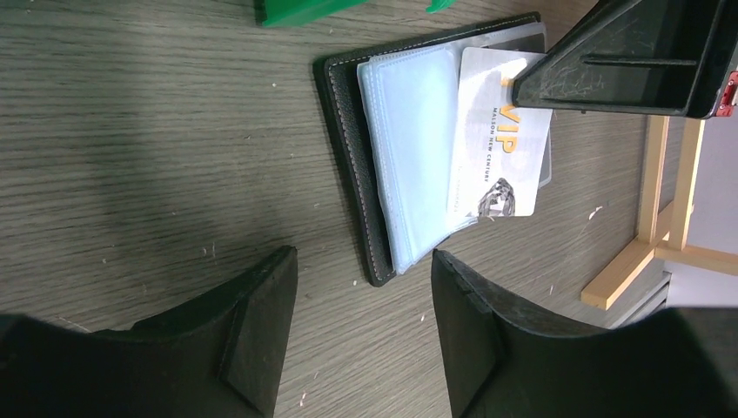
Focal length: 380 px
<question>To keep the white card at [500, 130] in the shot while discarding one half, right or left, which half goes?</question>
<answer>left</answer>
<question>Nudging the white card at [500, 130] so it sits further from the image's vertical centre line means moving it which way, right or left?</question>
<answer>right</answer>
